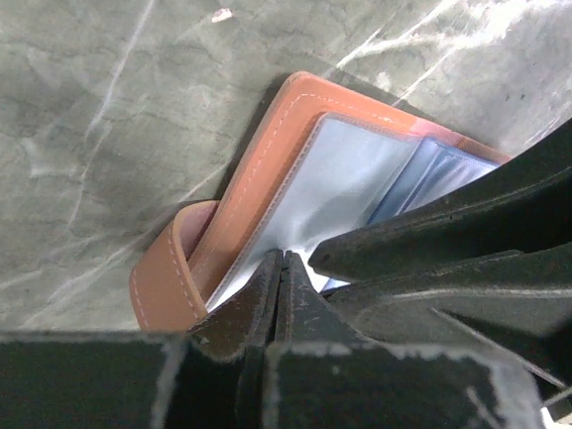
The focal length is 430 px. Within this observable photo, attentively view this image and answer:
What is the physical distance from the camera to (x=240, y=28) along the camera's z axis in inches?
3.63

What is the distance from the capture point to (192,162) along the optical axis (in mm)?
109

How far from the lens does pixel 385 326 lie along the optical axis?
134mm

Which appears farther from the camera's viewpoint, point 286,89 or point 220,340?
point 286,89

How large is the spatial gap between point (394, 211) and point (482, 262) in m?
0.055

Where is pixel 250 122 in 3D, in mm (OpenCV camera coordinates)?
(-9, -24, 111)

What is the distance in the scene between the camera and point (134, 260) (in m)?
0.119

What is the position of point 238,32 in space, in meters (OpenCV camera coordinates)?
(-0.010, -0.040, 0.093)

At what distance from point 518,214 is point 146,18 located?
4.74 inches

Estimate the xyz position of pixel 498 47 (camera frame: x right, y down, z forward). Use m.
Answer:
(0.077, -0.061, 0.151)

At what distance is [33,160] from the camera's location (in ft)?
0.283

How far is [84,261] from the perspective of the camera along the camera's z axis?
0.359 ft

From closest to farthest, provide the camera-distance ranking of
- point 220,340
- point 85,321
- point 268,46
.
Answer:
point 220,340 → point 268,46 → point 85,321

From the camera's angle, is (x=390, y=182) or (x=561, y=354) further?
(x=390, y=182)

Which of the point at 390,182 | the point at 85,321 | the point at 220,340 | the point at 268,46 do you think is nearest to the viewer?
the point at 220,340

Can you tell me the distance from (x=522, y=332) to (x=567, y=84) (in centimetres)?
14.2

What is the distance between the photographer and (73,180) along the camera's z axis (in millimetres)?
94

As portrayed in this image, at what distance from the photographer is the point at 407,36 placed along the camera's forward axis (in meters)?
0.122

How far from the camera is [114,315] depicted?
0.129 m

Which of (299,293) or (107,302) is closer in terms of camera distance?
(299,293)

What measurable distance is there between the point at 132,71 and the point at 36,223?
40 mm

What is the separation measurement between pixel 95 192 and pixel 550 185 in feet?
0.423

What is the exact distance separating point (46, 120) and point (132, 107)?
0.054ft
